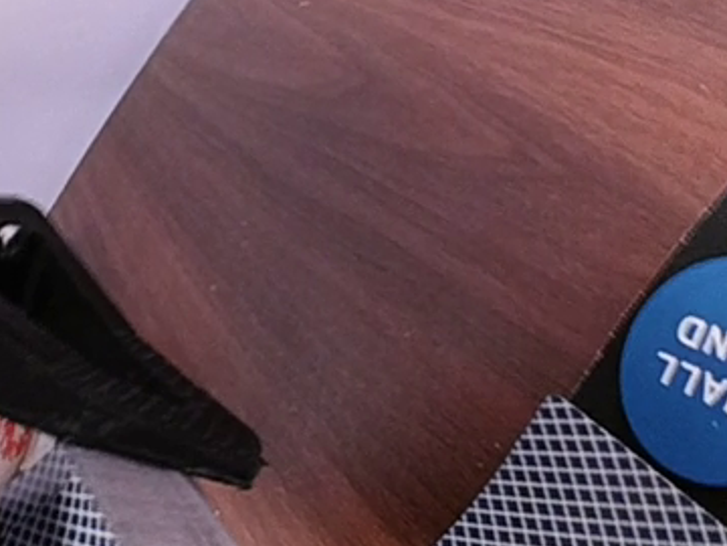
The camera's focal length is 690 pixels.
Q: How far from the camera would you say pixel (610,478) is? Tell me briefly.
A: It's 0.133 meters away.
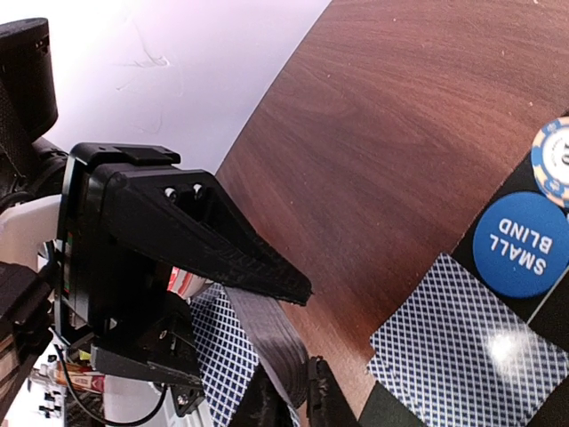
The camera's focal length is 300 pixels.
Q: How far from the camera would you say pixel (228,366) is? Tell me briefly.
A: It's 0.104 meters away.
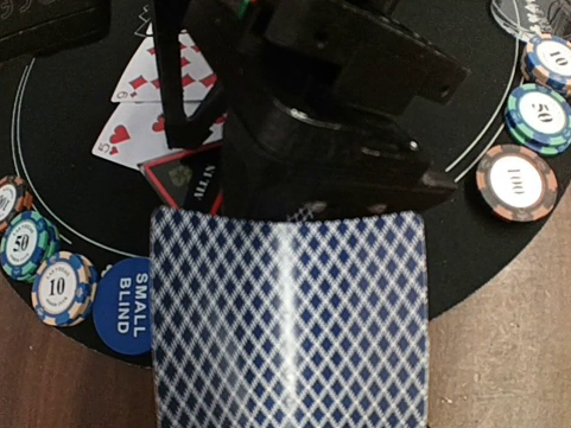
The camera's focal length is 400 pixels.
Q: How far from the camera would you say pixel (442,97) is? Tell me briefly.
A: It's 0.101 meters away.
